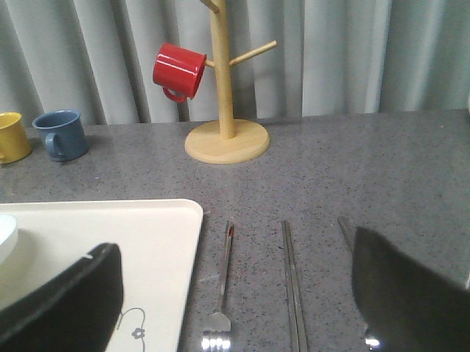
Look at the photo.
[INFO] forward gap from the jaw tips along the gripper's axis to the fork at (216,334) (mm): 157
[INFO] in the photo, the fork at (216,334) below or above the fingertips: below
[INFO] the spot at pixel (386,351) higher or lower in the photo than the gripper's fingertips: lower
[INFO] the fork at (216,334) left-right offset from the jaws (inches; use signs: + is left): 0.8
